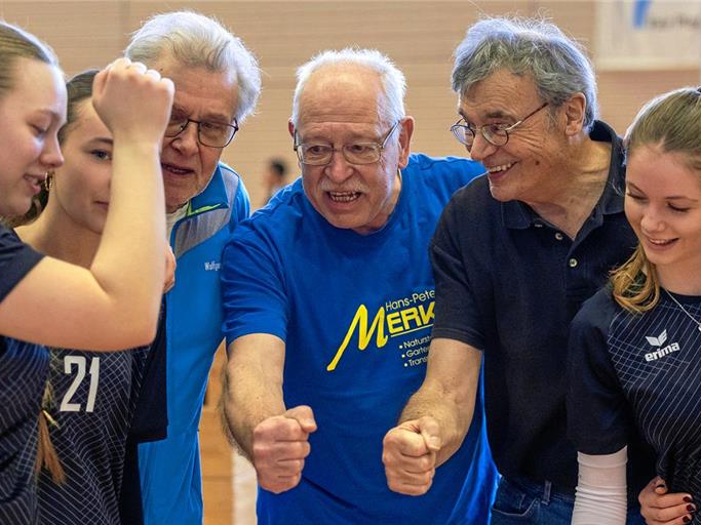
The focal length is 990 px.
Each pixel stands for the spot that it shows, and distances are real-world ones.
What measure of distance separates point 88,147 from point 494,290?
1008mm

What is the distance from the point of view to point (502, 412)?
242 centimetres

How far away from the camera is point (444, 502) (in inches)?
98.9

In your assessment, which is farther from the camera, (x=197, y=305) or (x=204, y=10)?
(x=204, y=10)

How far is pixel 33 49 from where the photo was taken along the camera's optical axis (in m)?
1.56

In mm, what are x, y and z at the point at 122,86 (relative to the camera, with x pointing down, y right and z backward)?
(-277, -358, -1559)

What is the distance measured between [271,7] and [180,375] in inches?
323

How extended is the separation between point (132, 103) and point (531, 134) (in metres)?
1.12

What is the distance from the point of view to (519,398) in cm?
233

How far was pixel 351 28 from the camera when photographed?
10.0 meters

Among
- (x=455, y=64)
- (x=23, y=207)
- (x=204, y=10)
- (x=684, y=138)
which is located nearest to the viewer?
(x=23, y=207)

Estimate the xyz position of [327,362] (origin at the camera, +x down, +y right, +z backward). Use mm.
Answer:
(254, -57, -2518)

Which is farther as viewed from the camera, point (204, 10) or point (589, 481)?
point (204, 10)

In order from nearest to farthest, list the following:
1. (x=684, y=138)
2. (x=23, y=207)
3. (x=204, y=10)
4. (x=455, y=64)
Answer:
(x=23, y=207) < (x=684, y=138) < (x=455, y=64) < (x=204, y=10)

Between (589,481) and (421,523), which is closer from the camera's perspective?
(589,481)

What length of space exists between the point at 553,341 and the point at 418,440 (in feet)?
1.60

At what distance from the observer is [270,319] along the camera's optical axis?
239cm

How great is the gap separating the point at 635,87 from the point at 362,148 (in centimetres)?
794

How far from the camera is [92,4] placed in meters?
10.3

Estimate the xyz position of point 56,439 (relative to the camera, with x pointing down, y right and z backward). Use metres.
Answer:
(0.33, -0.55, -1.84)

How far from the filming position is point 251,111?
266cm

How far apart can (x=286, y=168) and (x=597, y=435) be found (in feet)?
27.9

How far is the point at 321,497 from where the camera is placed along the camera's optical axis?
253 centimetres
